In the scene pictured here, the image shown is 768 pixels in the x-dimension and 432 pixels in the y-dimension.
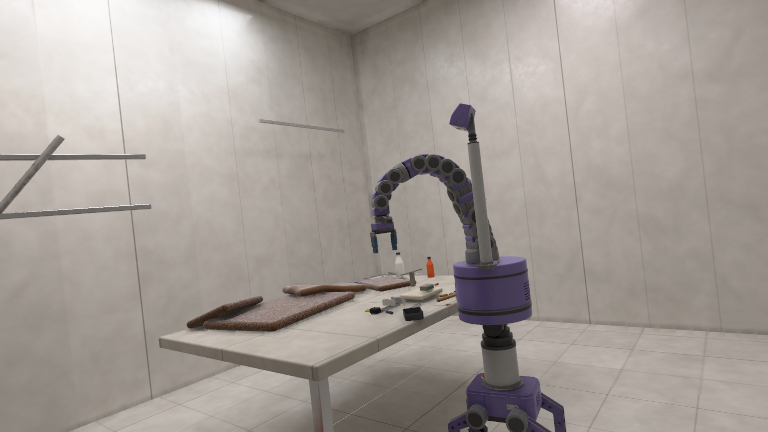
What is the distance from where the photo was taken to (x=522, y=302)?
75.96 inches

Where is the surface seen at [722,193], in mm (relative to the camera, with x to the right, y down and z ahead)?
(2729, -181, 3504)

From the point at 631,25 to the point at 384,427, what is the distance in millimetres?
3847

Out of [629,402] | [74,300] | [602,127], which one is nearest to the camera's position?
[629,402]

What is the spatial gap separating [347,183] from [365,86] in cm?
132.1

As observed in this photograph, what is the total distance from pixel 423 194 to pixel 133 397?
11.467ft

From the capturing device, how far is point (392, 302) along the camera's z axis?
2.377m

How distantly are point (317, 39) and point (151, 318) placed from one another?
3641 millimetres

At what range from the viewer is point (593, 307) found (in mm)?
4161

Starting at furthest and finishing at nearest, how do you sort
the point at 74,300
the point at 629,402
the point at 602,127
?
the point at 602,127 → the point at 74,300 → the point at 629,402

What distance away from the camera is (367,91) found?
5.688 m

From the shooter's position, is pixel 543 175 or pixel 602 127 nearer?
pixel 602 127

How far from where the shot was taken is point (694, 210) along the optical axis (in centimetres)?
362.5

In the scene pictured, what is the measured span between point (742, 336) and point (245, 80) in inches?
194.61

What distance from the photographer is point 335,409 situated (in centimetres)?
291.5

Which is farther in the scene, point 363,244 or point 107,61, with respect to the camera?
point 363,244

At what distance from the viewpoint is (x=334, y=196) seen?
5.300 metres

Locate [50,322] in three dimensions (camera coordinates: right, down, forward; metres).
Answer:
(-2.310, 0.738, 3.010)

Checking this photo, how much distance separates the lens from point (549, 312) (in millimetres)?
4422

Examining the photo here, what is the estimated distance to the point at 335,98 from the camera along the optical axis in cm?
546.8

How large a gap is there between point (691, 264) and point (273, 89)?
4.316 meters

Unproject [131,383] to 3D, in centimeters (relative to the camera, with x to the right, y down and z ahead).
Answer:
(-195.9, 130.0, 337.2)
